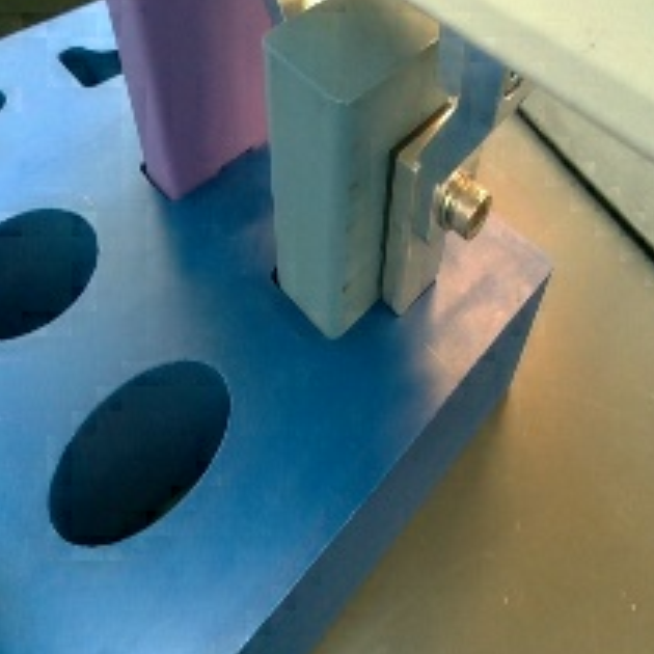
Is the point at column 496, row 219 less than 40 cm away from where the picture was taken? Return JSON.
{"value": true}

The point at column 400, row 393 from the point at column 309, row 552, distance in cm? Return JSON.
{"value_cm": 4.1}

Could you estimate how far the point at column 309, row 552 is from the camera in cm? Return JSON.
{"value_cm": 10.9}

